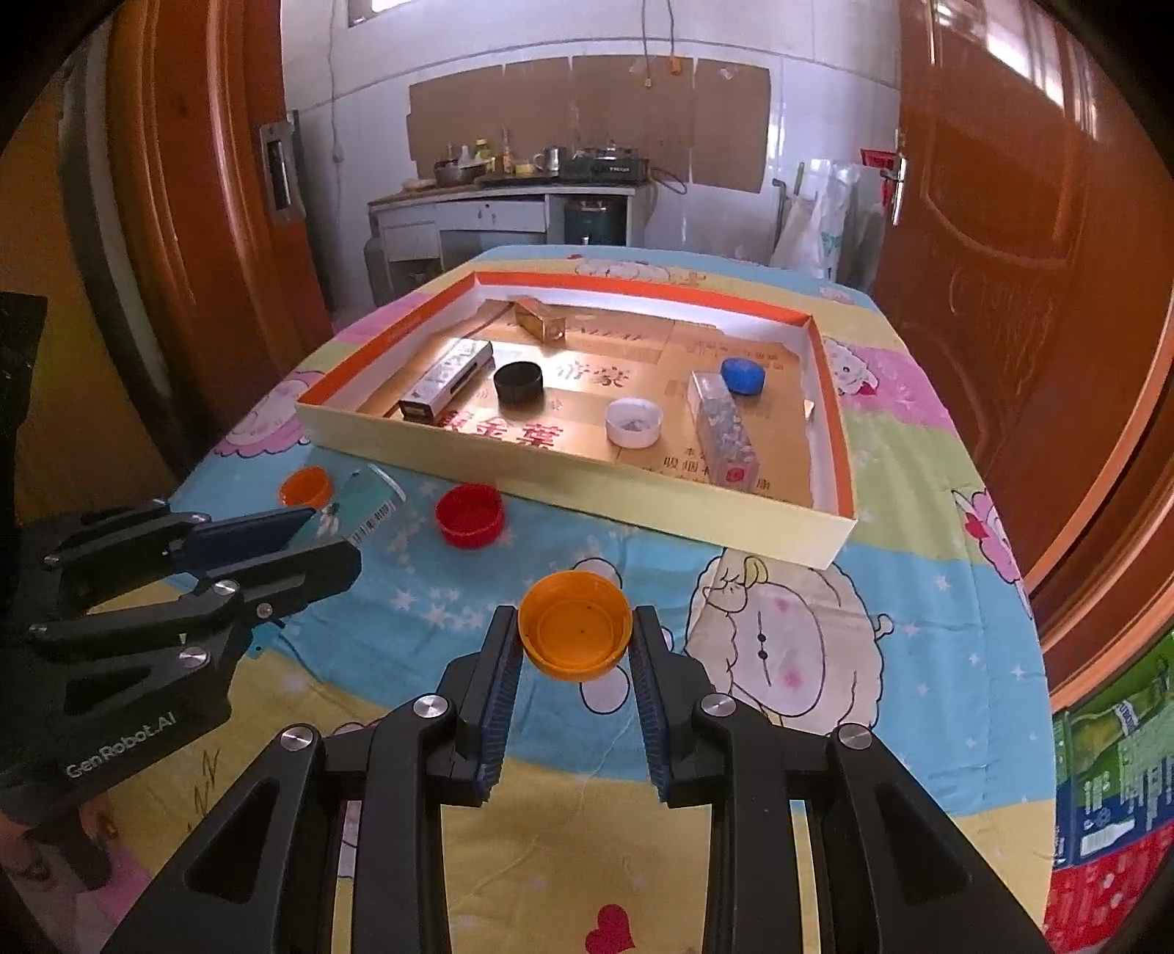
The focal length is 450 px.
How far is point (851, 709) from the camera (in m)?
0.134
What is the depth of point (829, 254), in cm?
114.8
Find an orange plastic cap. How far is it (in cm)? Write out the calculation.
Position in the image: (574, 624)
Opposite edges: (575, 569), (575, 682)
Apparent size = 682 - 569 = 113 px
Actual size ~ 3.0 cm
Depth = focal length * actual size / apparent size = 450 * 3.0 / 113 = 11.9 cm
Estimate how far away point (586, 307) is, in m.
0.363
